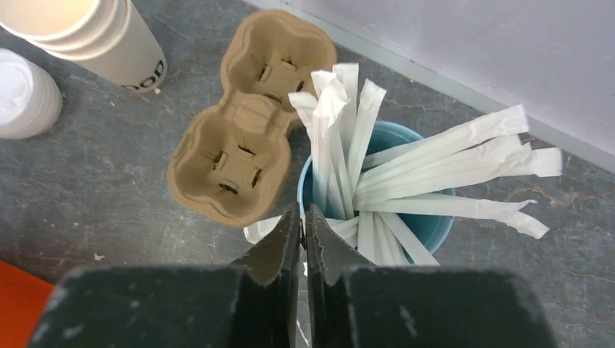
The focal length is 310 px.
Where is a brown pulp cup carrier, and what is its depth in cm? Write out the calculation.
Pixel: (246, 130)
Endpoints: (206, 215), (303, 20)
Apparent size = √((303 - 206)² + (215 - 20)²) = 218 px
True size ≈ 21.2 cm
Distance from the camera = focal length × true size / apparent size = 310 × 21.2 / 218 = 30.1 cm
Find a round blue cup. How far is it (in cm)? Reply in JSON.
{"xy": [428, 225], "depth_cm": 22.2}
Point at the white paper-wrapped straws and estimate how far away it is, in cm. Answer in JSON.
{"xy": [435, 152], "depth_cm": 19.4}
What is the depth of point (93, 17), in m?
0.23
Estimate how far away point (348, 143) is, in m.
0.20
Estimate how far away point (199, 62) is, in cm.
38.1
